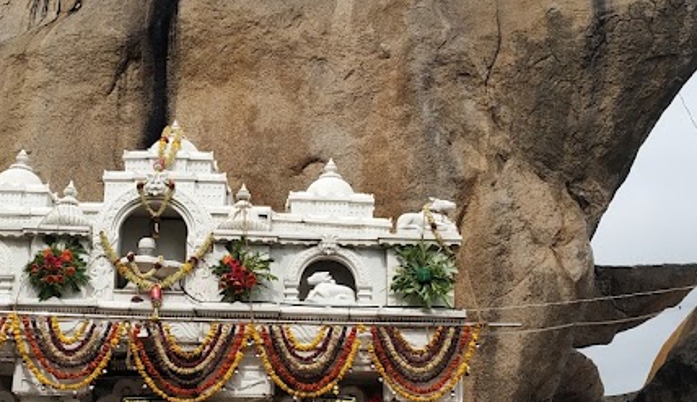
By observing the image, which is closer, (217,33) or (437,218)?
(437,218)

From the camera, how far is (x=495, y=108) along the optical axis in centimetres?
2851

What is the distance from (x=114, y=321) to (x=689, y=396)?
1951cm

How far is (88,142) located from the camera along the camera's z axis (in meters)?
28.1

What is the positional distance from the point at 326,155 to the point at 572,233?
21.1 feet

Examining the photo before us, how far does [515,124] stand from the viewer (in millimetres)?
28574

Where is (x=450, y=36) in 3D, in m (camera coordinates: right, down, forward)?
(2.62, -4.26, 28.85)

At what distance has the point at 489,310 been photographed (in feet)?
83.4

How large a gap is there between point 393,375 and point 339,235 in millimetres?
2225

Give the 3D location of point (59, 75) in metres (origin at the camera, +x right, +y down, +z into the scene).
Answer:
(-7.61, -3.31, 28.68)

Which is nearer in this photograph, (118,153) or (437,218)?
(437,218)

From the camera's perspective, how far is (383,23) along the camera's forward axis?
28978mm

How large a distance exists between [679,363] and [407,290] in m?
17.0

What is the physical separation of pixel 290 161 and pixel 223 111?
7.37ft

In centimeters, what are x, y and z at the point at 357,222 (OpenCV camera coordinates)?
(13, 31, 1604)

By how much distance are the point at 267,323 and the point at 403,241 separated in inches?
88.3

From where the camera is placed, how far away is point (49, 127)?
1105 inches

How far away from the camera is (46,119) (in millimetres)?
28174

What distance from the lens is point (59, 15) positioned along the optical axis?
30.1m

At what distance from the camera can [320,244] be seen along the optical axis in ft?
51.1
